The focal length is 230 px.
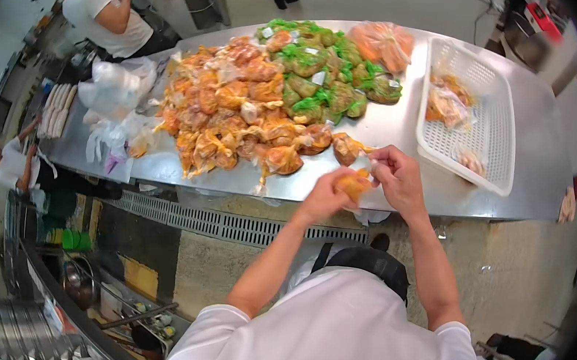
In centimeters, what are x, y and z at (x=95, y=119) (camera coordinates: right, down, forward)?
(-93.5, -29.6, 76.9)

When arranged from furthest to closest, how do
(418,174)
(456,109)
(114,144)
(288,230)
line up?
1. (114,144)
2. (456,109)
3. (288,230)
4. (418,174)

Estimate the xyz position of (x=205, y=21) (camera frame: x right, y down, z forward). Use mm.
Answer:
(-543, -1121, 1210)

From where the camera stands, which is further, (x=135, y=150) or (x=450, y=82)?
(x=135, y=150)

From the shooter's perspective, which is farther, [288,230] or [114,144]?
[114,144]

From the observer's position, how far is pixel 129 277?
4.965ft

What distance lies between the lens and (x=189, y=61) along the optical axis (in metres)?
0.658

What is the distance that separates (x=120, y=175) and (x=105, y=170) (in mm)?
166

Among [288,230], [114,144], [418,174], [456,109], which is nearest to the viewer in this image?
[418,174]

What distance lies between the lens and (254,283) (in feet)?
1.269

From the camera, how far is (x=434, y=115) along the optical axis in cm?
53.6

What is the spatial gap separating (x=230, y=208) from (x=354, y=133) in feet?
3.822

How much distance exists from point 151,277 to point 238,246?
891 millimetres

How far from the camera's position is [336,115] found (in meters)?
0.592

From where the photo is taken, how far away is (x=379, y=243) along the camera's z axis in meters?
1.255

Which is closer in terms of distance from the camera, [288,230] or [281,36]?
[288,230]

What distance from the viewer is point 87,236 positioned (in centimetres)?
157.8

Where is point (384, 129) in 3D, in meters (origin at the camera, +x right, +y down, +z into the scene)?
(0.284, -0.143, 0.609)

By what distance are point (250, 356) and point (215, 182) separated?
0.532 meters

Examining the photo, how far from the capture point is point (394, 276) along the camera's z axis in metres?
0.485

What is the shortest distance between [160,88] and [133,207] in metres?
1.403

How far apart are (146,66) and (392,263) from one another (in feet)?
3.927

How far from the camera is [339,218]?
4.661ft
